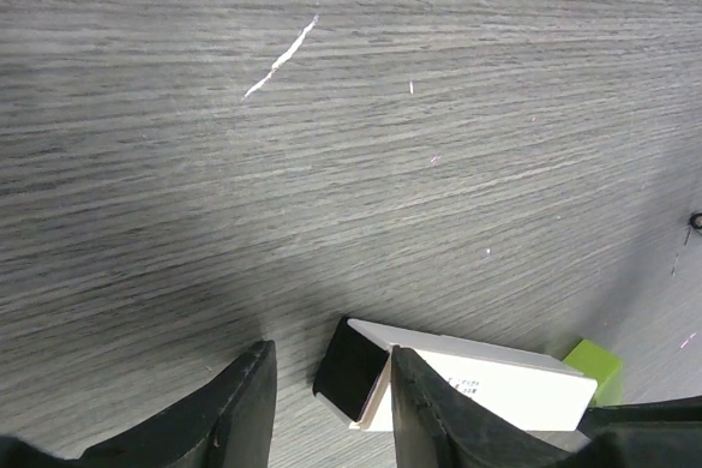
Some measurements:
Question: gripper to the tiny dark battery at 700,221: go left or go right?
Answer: right

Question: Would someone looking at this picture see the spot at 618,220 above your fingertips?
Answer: yes

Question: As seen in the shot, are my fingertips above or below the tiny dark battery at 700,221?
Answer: below

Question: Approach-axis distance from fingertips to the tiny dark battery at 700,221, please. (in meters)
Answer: 0.152

